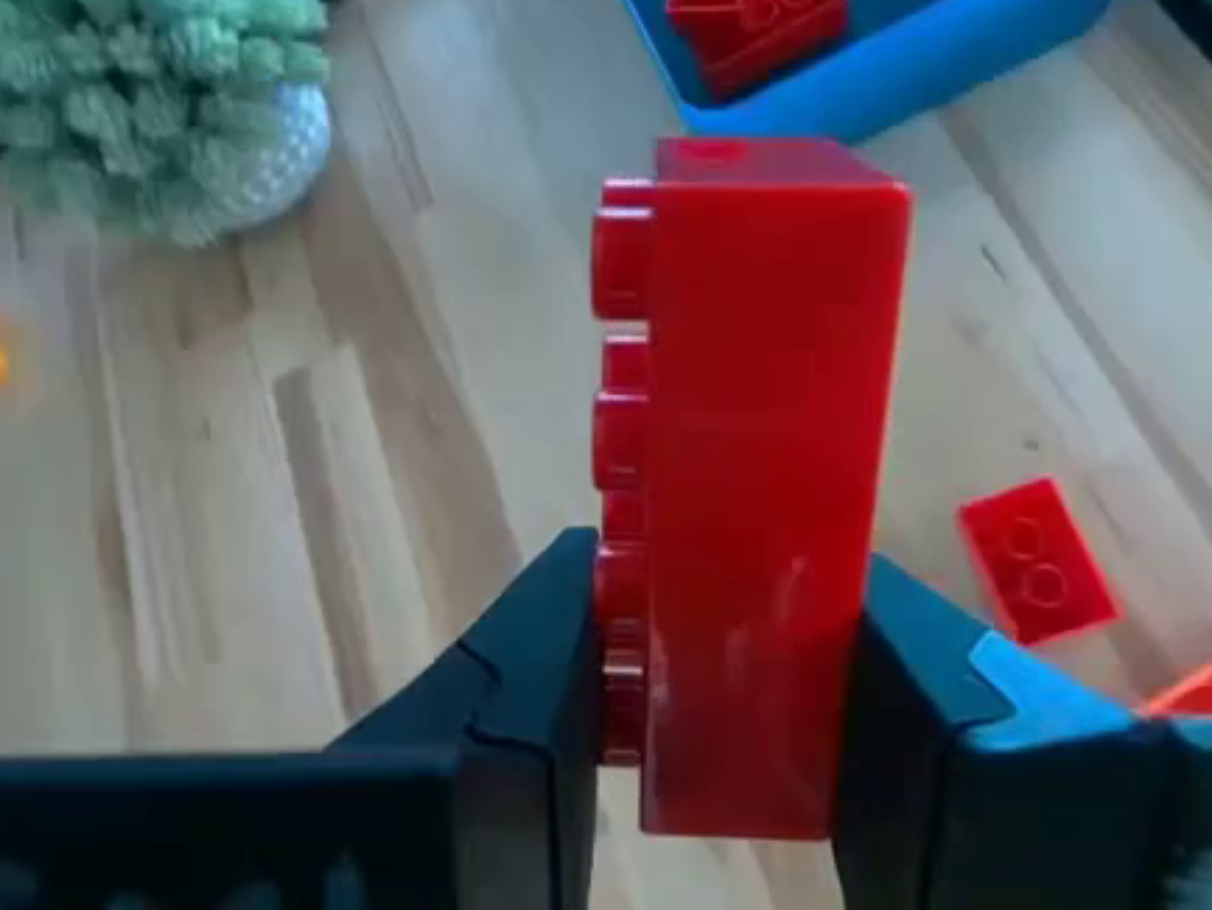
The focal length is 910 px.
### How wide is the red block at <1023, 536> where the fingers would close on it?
around 3.2 centimeters

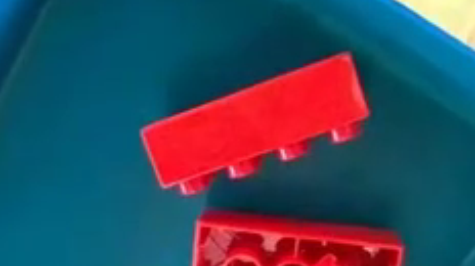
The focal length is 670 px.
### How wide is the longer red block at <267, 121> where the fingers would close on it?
around 1.9 centimeters

